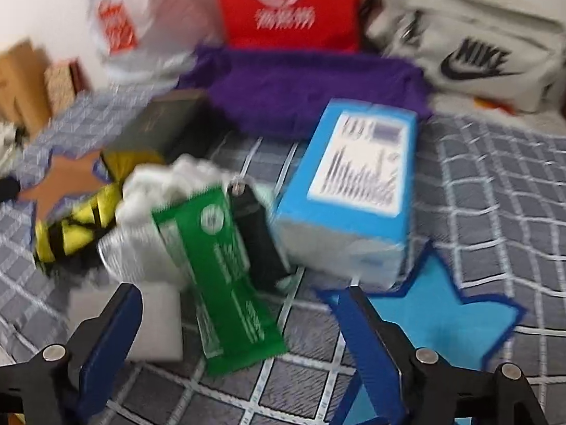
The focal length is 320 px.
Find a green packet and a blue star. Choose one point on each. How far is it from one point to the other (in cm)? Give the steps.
Green packet: at (239, 334), depth ~ 20.0 cm
Blue star: at (465, 329), depth ~ 17.0 cm
Gap in the image plane ~ 15.7 cm
Depth gap = 20.0 - 17.0 = 3.0 cm
Distance = sqrt(gap in the image plane**2 + depth gap**2) = sqrt(15.7**2 + 3.0**2) = 16.0 cm
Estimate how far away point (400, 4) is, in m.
0.372
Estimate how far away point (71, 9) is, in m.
0.684
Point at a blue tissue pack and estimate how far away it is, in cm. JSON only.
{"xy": [341, 220], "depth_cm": 19.7}
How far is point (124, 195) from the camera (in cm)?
27.0
